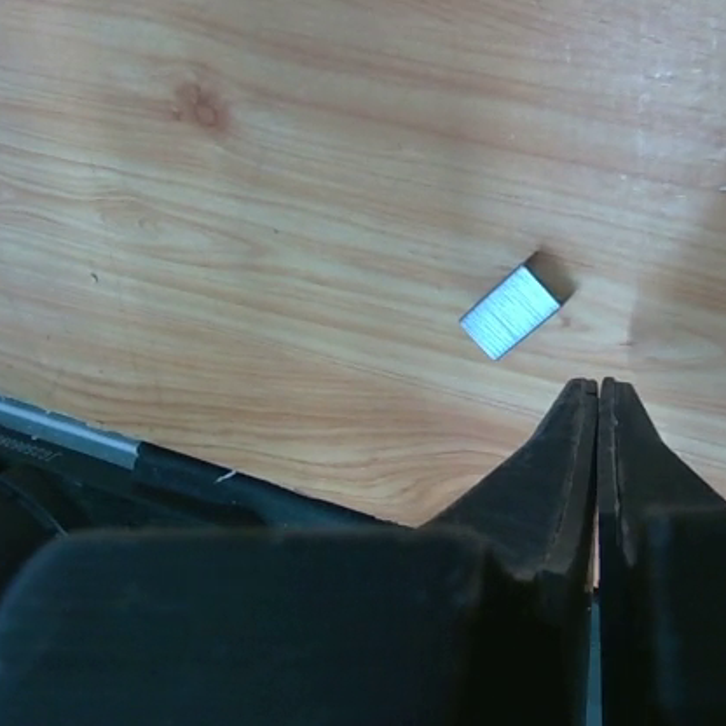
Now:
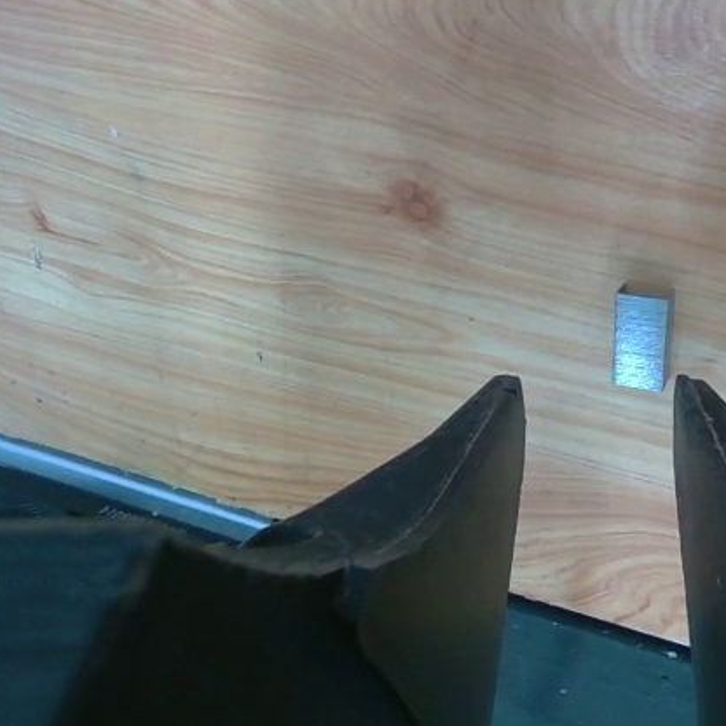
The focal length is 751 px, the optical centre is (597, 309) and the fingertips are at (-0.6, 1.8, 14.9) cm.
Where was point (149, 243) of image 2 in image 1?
out of view
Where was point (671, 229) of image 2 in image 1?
[445, 124]
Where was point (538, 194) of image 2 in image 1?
[315, 92]
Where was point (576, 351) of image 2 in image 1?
[379, 262]
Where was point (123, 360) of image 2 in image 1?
out of view
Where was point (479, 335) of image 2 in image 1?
[285, 248]
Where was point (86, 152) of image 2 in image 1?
out of view
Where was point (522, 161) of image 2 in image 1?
[293, 55]
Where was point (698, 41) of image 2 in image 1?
out of view
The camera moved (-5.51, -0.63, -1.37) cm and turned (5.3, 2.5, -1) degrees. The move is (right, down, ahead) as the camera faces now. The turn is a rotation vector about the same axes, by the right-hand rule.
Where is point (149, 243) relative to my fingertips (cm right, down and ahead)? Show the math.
Match in image 1: out of view, so can't triangulate
Depth by eye ≈ 22.0 cm
Right of the camera ≈ -13.3 cm
Down from the camera ≈ -2.0 cm
Offset = (right, down, depth) - fingertips = (-13.3, -2.0, 22.0) - (-0.6, 1.8, 14.9) = (-12.7, -3.8, 7.1) cm
Would the fingertips close on that exact spot? no
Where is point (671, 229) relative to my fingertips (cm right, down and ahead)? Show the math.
Match in image 1: (445, 124)
Lens distortion: small
Without the rotation = (445, 124) rotated by (-5.3, -2.5, 1) degrees = (416, 192)
Shift in x = 416 - 671 = -255 px
Pixels from centre = 416 - 597 = -181 px
Depth = (focal length · move right - pixels from centre · move ahead) / shift = (751 · (-5.51) - (-181) · (-1.37)) / (-255) = (-4138.01 - 247.97) / (-255) = -4385.98 / (-255) = 17.2 cm
Right of the camera = (x - centre x) · depth / focal length = (671 - 597) · 17.2 / 751 = 1.7 cm
Down from the camera = (y - centre y) · depth / focal length = (229 - 309) · 17.2 / 751 = -1.8 cm
Offset = (right, down, depth) - fingertips = (1.7, -1.8, 17.2) - (-0.6, 1.8, 14.9) = (2.3, -3.6, 2.3) cm
Would the fingertips close on that exact spot? no
